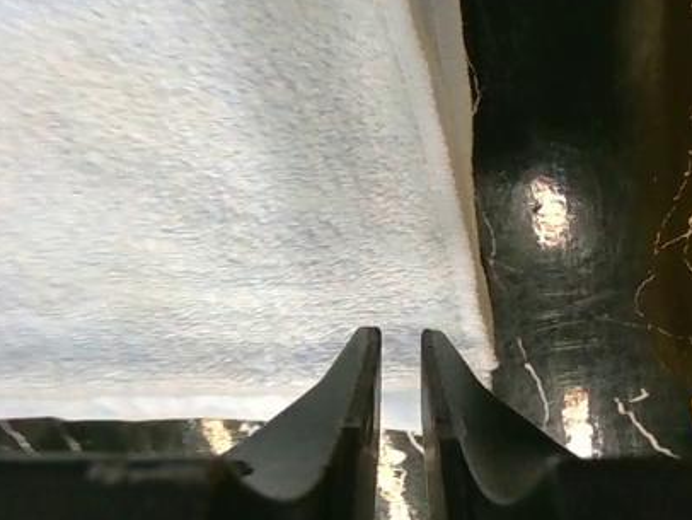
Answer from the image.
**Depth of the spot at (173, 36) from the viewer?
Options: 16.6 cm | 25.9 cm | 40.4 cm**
16.6 cm

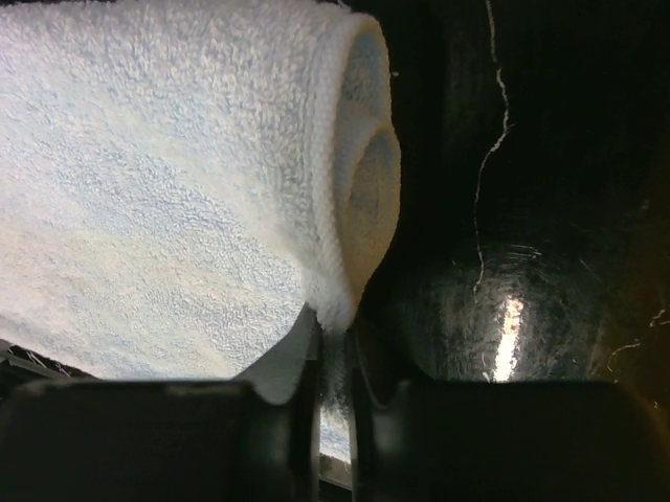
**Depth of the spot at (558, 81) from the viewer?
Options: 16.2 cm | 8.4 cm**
8.4 cm

